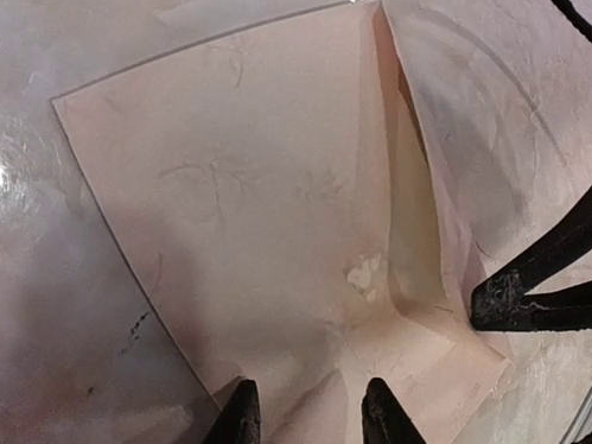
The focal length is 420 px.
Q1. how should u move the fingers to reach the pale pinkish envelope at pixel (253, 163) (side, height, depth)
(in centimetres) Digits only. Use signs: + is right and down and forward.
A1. -1, -5, 4

